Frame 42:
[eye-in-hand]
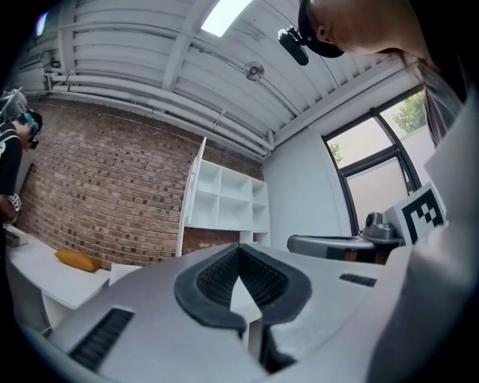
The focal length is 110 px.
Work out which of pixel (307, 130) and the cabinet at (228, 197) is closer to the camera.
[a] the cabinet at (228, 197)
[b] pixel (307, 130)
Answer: [a]
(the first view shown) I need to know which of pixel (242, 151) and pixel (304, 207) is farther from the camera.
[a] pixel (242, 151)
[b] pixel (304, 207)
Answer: [a]
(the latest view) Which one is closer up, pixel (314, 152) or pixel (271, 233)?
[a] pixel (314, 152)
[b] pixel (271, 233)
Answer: [a]
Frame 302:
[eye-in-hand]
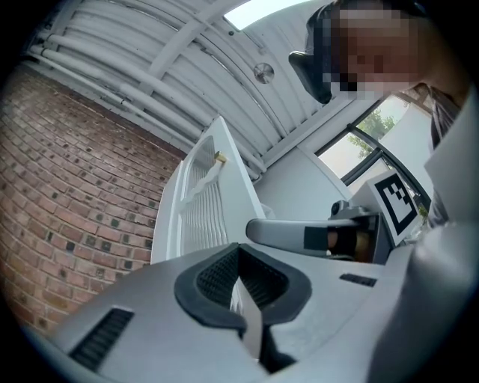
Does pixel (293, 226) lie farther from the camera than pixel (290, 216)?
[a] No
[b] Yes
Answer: [a]
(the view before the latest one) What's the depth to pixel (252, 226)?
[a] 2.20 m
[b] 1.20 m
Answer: [b]
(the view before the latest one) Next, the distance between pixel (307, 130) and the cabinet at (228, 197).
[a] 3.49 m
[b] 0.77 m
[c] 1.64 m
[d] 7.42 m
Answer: [c]
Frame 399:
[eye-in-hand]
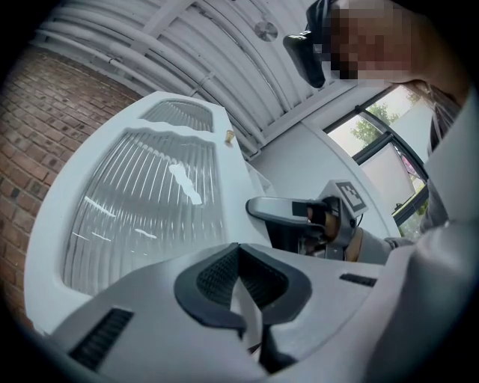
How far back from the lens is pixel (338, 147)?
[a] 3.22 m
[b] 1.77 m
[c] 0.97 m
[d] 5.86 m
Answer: [c]
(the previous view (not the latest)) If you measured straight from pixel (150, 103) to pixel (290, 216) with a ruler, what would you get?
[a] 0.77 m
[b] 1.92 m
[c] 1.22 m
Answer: [b]
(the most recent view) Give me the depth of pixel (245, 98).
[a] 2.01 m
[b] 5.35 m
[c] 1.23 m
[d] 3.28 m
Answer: [c]
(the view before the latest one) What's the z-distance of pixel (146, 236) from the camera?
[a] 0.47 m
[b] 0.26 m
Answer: [a]
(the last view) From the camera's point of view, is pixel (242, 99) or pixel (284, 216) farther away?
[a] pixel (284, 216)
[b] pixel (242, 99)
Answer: [b]
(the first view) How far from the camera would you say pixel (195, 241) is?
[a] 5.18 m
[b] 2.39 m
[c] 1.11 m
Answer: [c]
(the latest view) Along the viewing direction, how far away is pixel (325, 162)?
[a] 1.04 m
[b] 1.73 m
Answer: [a]
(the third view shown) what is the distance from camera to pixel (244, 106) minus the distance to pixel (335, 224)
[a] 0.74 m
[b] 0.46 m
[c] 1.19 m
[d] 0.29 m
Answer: [c]
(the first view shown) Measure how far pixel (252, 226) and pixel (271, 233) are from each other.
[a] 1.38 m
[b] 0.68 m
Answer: [b]
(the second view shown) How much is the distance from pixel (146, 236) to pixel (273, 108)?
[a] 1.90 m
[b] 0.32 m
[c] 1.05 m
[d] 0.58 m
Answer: [a]
